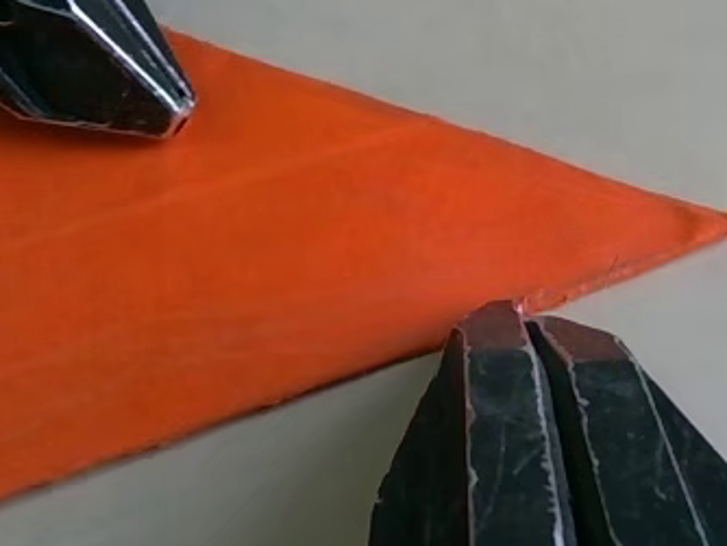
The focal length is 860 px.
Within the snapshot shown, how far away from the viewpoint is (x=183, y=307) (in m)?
0.106

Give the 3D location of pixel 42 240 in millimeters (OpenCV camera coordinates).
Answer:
(-39, -4, 110)

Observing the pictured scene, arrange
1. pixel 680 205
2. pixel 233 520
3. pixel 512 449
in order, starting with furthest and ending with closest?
pixel 680 205
pixel 233 520
pixel 512 449

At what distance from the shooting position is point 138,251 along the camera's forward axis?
4.33 inches

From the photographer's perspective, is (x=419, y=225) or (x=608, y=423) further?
(x=419, y=225)

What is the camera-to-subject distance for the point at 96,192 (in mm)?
115

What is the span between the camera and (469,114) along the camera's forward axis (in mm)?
126

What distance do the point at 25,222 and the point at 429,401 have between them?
61 mm

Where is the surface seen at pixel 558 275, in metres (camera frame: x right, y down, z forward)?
(0.025, 0.000, 0.109)

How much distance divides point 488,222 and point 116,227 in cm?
4.8

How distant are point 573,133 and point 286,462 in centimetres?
6.4

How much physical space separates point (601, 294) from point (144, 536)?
0.062m

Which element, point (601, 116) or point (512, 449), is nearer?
point (512, 449)

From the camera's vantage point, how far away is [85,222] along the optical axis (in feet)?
0.368

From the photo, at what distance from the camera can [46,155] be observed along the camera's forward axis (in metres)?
0.118

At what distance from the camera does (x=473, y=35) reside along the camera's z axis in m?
0.136

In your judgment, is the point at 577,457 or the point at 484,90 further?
the point at 484,90

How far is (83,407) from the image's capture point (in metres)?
0.099

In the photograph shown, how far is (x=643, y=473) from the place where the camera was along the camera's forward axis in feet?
0.208

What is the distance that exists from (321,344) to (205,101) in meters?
0.044

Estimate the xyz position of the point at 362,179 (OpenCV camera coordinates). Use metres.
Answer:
(0.000, -0.013, 0.117)

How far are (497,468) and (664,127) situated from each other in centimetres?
8.1

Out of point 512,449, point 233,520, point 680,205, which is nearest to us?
point 512,449
